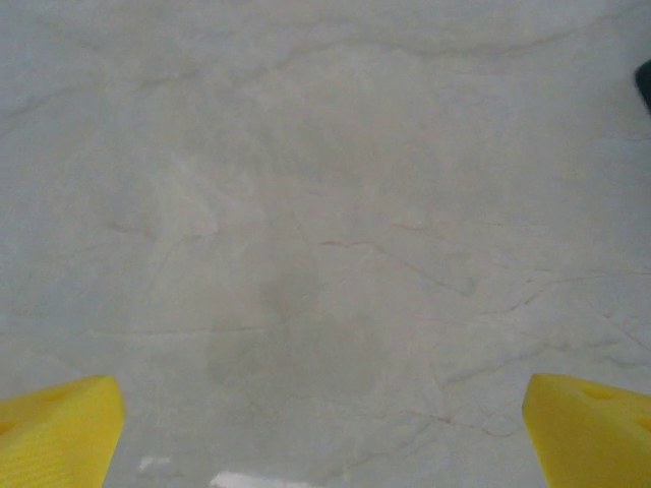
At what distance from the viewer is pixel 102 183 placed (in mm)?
211

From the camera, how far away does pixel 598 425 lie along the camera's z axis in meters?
0.070

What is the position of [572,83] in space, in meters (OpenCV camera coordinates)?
(0.153, -0.098, 0.239)

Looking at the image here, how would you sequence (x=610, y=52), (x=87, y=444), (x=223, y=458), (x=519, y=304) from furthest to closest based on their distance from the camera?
(x=610, y=52) > (x=519, y=304) > (x=223, y=458) > (x=87, y=444)

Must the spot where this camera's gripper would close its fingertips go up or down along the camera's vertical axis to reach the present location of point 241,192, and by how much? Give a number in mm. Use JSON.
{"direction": "up", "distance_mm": 64}

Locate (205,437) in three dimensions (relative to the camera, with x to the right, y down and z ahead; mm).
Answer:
(-57, 97, 200)

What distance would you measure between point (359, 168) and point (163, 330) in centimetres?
13.6

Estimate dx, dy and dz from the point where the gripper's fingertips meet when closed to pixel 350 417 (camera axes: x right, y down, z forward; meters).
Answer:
(0.015, 0.054, 0.114)

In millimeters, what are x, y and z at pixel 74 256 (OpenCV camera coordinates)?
(-127, 6, 206)

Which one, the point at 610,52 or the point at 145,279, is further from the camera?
the point at 610,52

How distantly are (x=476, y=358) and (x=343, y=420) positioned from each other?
0.259 feet

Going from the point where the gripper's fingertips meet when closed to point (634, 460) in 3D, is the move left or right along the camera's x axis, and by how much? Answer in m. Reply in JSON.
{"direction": "right", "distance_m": 0.049}

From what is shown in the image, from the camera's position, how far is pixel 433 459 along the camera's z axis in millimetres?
207

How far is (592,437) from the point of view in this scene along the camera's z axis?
0.235 feet

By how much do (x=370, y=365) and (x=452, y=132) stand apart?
0.455 ft

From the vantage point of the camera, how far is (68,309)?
7.96 inches

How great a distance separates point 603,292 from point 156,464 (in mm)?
258

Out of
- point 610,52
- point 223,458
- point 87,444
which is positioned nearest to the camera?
point 87,444

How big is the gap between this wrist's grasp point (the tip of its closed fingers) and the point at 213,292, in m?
0.129

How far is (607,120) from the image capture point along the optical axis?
23.8 cm

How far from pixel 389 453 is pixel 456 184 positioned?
0.492ft

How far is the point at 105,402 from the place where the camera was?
8.7 cm

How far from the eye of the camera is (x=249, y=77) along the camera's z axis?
0.735 ft

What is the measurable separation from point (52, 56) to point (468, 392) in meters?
0.291

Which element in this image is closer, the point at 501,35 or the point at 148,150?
the point at 148,150

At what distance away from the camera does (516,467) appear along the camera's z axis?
8.25 inches
